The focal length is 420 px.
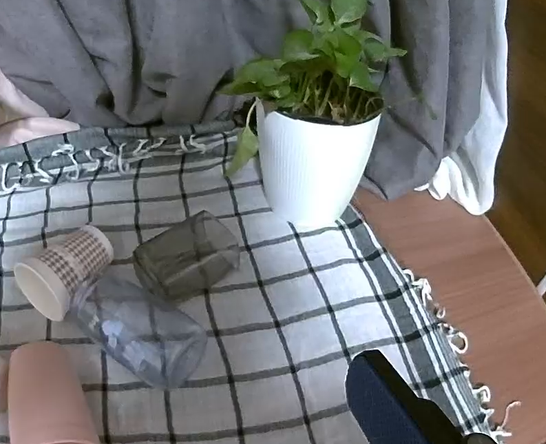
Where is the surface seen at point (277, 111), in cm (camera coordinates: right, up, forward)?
(0.8, 11.1, 42.1)

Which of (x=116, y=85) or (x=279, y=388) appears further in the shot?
(x=116, y=85)

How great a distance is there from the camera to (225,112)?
1.981ft

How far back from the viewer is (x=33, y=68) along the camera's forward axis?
0.500m

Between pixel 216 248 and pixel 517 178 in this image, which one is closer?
pixel 216 248

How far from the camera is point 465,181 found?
0.582 meters

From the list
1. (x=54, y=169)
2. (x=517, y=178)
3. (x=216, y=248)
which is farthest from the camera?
(x=54, y=169)

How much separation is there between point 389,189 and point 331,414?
31.7 cm

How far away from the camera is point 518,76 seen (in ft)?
1.521

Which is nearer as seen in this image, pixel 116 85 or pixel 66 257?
pixel 66 257

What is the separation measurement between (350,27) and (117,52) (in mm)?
288

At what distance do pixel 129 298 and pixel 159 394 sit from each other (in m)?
0.093

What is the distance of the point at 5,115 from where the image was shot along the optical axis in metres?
0.515

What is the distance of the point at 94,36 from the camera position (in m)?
0.458

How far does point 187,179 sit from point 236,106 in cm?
13.5

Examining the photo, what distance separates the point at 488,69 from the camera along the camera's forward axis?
493 millimetres

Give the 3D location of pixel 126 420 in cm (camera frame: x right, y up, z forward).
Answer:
(-12.1, -17.6, 32.8)

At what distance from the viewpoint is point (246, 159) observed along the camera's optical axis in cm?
42.9

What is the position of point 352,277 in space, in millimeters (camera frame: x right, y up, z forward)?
(91, -61, 470)

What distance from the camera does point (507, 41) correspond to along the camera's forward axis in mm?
454

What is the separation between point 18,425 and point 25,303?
0.596ft

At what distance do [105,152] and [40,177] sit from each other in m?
0.106

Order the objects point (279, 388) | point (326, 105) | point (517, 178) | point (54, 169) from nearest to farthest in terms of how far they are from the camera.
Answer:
1. point (279, 388)
2. point (326, 105)
3. point (517, 178)
4. point (54, 169)
